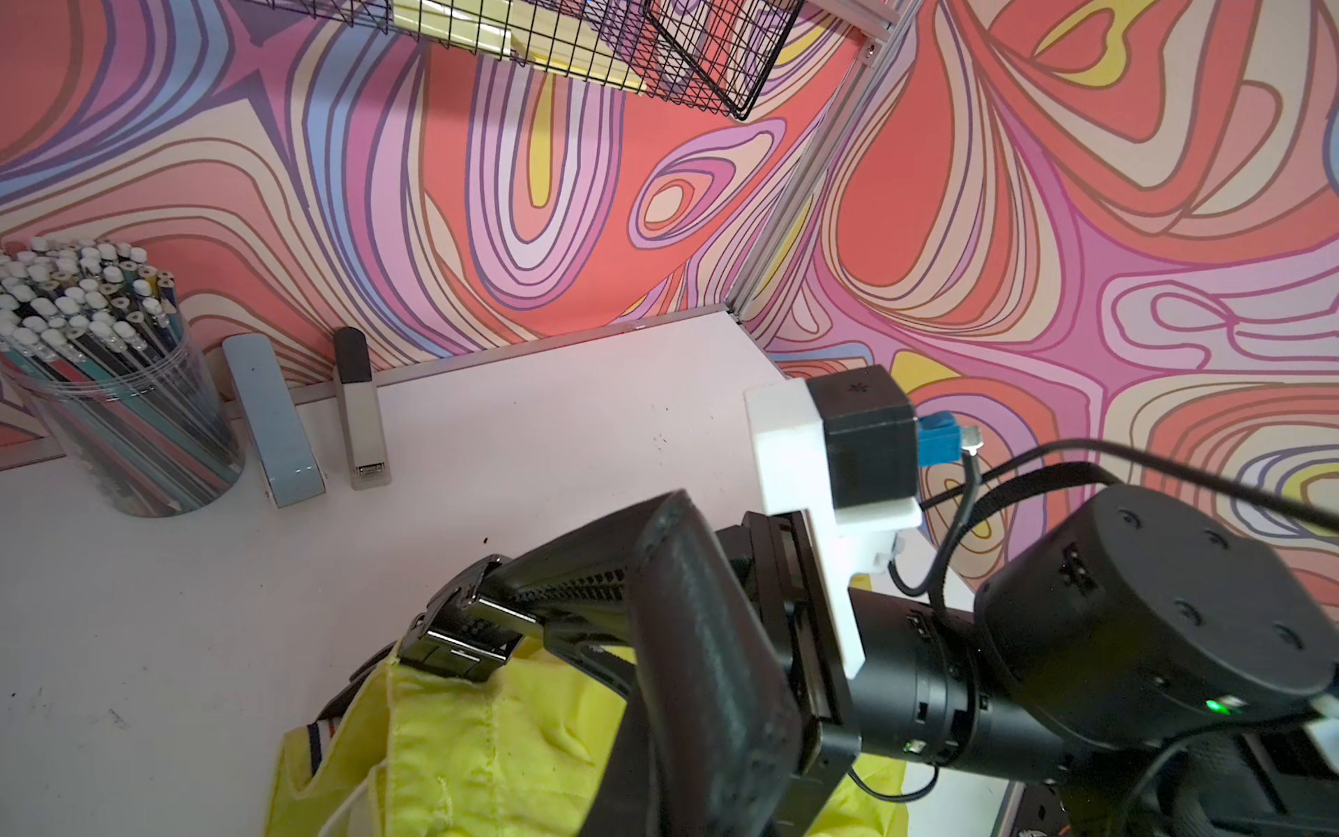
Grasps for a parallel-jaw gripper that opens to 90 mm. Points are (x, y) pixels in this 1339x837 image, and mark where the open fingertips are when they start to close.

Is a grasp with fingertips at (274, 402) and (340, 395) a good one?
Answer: No

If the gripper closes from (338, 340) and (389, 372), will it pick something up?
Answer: No

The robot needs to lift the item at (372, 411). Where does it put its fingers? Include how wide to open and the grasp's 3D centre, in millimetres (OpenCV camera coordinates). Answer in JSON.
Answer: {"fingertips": [[329, 414], [389, 407]], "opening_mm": 50, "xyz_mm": [-311, -1, 467]}

